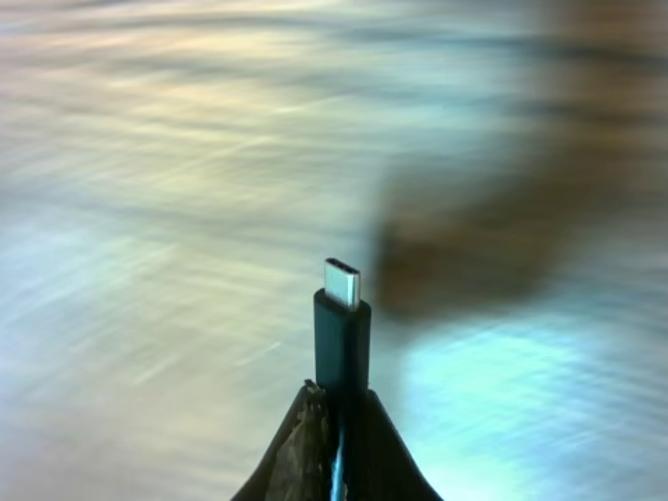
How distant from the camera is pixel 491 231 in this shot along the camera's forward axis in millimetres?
86

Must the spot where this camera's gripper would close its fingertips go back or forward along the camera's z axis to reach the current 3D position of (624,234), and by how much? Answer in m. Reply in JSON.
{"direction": "back", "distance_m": 0.017}

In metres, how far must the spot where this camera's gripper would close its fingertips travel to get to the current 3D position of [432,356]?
0.024

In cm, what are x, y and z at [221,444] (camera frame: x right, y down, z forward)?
(-3.7, 6.4, 15.1)

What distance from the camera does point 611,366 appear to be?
0.292ft

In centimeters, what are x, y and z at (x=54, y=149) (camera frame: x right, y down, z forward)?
(-7.2, -2.6, 11.9)

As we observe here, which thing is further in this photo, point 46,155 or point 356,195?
point 46,155

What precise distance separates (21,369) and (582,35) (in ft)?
0.688

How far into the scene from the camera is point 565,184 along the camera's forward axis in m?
0.077

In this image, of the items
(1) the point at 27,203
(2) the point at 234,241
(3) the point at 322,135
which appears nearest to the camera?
(3) the point at 322,135

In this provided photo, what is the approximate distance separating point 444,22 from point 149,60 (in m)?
0.062

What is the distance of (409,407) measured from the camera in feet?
0.373

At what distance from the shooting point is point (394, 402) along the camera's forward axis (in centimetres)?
11.5

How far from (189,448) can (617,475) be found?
0.131 m

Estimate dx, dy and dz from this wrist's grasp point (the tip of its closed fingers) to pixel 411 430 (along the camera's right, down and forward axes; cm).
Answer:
(1.7, 1.2, 2.2)

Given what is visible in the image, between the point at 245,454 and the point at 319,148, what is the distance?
0.107 m

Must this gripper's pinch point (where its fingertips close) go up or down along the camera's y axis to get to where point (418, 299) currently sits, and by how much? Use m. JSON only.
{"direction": "up", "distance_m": 0.024}

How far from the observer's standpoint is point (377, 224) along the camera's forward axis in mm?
95

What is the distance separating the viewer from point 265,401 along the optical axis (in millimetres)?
133

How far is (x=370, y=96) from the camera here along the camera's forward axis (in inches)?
3.29

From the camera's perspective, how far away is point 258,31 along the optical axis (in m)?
0.086

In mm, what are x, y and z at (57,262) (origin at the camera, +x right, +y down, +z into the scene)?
(-84, 4, 140)

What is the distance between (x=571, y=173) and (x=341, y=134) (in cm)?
4.2

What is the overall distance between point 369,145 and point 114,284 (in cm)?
9.0

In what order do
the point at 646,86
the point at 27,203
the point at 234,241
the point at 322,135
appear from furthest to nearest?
the point at 27,203, the point at 234,241, the point at 322,135, the point at 646,86

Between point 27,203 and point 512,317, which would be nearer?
point 512,317
